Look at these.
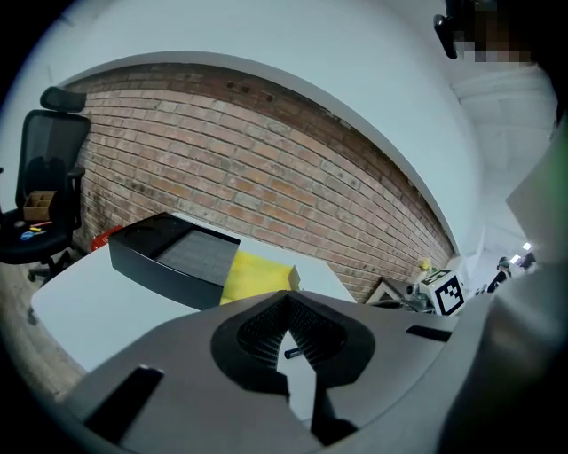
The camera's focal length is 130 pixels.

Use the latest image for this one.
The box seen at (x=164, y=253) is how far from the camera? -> approx. 21.0 cm
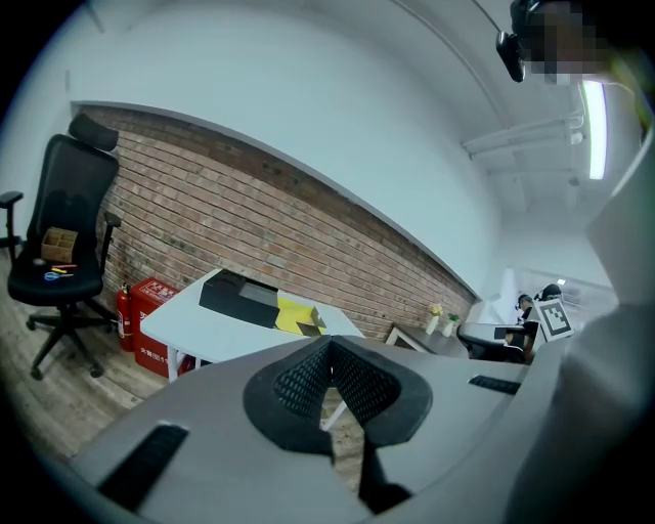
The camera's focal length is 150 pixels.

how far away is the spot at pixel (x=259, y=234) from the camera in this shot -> approx. 79.4 cm
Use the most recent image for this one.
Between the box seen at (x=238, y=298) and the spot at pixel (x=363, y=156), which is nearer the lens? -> the box seen at (x=238, y=298)
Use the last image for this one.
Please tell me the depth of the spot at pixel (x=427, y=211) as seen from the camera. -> approx. 103.0 cm
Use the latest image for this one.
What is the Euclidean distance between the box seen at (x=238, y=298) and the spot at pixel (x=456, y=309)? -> approx. 251.9 cm
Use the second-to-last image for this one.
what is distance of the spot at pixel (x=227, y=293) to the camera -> approx. 26.6 cm
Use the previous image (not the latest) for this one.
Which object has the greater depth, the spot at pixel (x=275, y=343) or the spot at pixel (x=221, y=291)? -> the spot at pixel (x=221, y=291)
